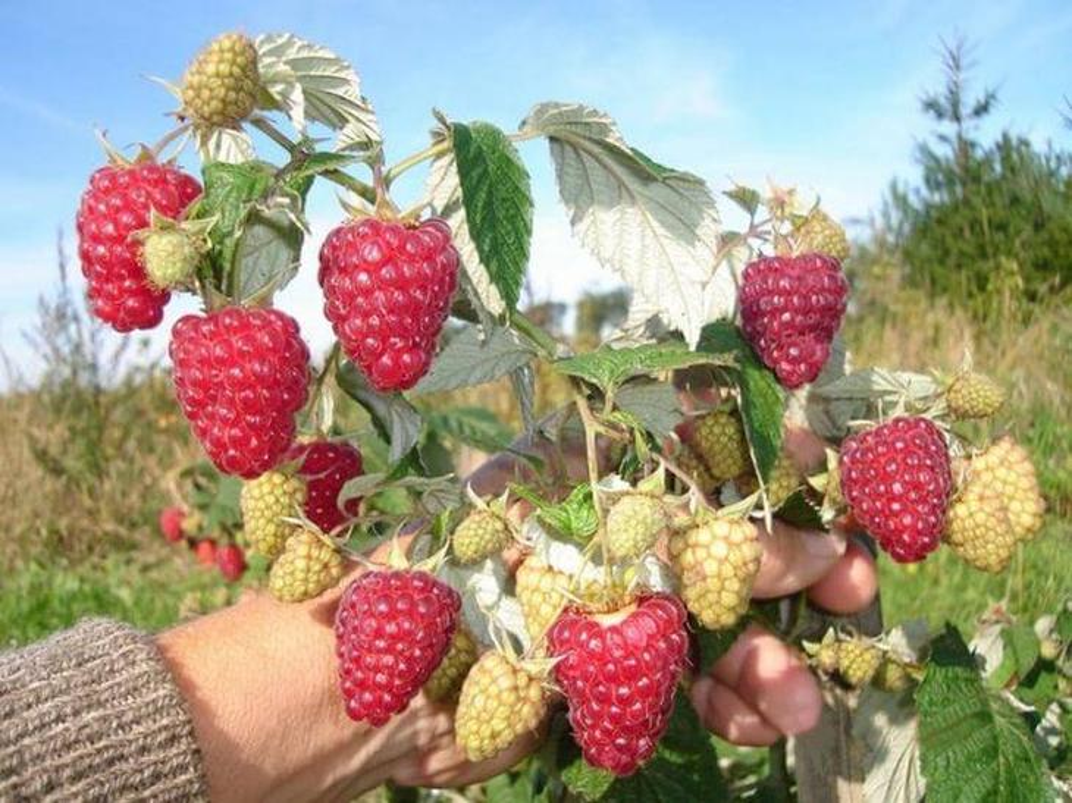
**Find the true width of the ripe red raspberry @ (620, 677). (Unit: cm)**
About 2.2 centimetres

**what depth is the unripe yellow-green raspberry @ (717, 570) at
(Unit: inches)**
About 13.2 inches

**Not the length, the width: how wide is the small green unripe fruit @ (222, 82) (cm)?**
About 1.3 centimetres

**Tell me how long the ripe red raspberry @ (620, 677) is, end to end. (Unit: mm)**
About 31 millimetres

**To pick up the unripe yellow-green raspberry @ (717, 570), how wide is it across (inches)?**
About 0.6 inches

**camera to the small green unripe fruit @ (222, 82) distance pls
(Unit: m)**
About 0.327 metres

